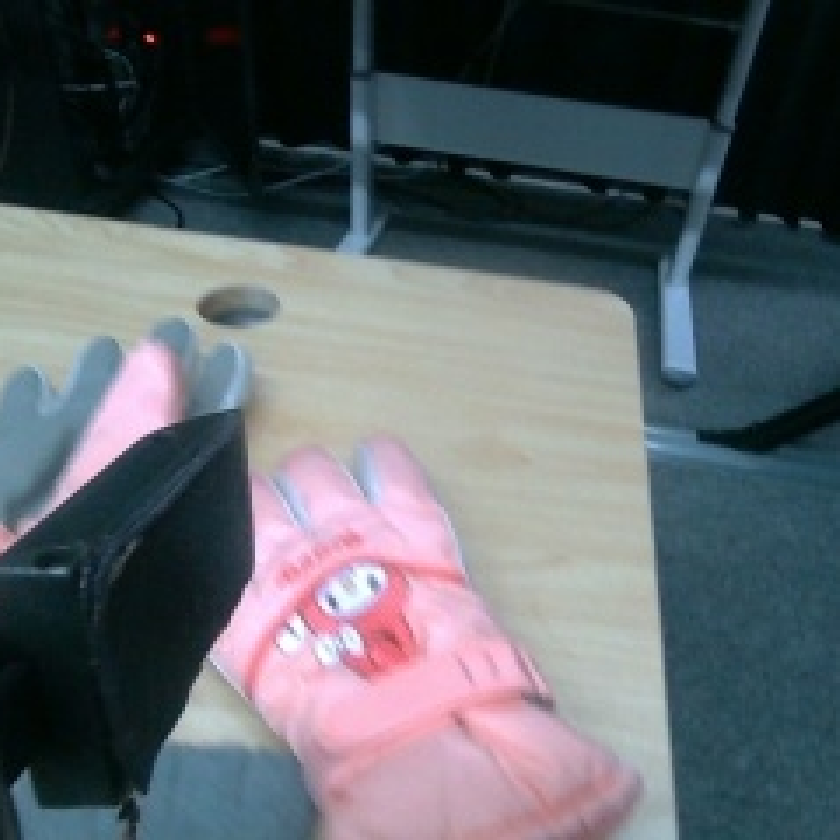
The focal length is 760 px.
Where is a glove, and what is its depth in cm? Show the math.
Location: (383, 673)
Endpoints: (296, 749), (488, 614)
Apparent size = √((488 − 296)² + (749 − 614)²) = 235 px
Physical size ≈ 7.3 cm
Distance = focal length × physical size ÷ apparent size = 760 × 7.3 ÷ 235 = 23.6 cm
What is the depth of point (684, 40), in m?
1.639
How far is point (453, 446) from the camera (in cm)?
39.2
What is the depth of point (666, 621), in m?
1.045
